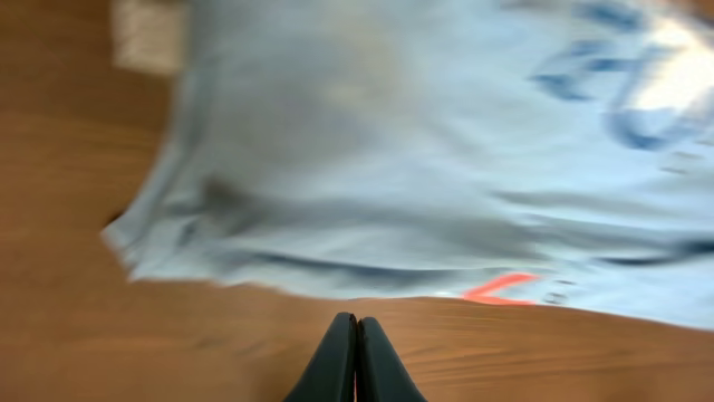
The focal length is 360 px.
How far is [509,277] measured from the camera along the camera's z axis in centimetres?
25.4

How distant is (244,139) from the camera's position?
0.577 ft

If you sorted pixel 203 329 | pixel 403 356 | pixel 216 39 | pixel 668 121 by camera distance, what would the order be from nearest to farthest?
pixel 216 39, pixel 668 121, pixel 203 329, pixel 403 356

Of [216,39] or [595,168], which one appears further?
[595,168]

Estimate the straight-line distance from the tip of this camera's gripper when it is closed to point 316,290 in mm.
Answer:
151

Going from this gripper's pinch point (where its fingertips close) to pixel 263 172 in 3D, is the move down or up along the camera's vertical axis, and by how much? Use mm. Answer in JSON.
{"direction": "up", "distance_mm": 49}

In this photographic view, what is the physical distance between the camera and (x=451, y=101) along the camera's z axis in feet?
0.578

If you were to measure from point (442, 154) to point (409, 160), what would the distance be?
17mm

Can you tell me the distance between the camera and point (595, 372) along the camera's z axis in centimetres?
35.4

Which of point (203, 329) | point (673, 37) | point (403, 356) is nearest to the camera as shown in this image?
point (673, 37)

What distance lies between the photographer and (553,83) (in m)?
0.177

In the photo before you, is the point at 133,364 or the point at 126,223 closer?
the point at 126,223

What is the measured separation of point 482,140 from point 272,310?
0.174 m

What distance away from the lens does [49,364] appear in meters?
0.253

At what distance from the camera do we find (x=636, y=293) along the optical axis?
28.4cm

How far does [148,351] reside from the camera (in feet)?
0.847

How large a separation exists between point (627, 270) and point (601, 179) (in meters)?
0.102

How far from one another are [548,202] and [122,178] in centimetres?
23.6

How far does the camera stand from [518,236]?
0.755 ft

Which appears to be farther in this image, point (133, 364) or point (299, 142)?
point (133, 364)

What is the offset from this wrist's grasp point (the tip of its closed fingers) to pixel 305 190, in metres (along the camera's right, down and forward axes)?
(-0.028, -0.040, 0.099)

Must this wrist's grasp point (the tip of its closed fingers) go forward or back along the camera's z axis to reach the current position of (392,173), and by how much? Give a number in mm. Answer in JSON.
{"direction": "forward", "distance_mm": 100}

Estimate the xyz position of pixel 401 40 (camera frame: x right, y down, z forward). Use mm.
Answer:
(19, -71, 159)

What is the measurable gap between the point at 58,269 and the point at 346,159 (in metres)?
0.180

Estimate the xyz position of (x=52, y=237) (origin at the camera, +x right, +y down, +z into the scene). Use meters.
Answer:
(-0.167, 0.019, 0.195)

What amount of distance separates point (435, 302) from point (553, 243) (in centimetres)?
8.9

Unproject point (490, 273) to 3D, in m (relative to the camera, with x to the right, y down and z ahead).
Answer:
(0.090, 0.049, 0.248)
